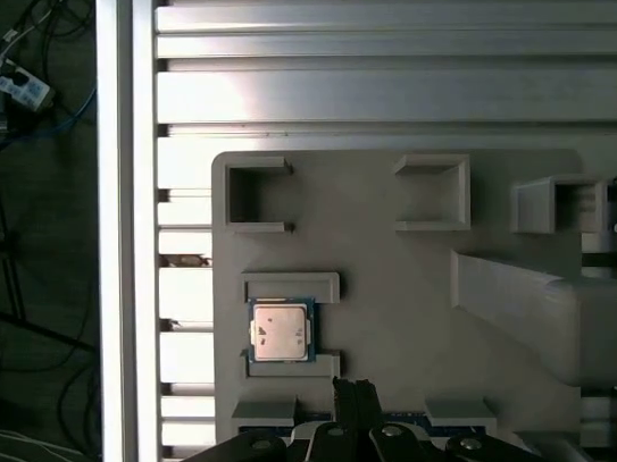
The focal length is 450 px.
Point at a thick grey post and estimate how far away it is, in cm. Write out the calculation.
Position in the image: (550, 301)
Opposite edges: (547, 367), (561, 277)
Span in pixels = √((561 - 547)² + (367 - 277)²) = 91 px
Real span ≈ 2.8 cm
Distance = focal length × real span / span in pixels = 450 × 2.8 / 91 = 13.8 cm
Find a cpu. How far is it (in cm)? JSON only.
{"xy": [284, 332], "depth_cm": 25.4}
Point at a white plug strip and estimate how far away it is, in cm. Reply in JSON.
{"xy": [7, 75], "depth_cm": 108.1}
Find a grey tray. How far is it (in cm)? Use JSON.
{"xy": [391, 290], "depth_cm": 26.6}
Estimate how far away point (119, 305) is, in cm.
27.5
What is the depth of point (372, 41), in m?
0.270
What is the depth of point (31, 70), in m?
1.109
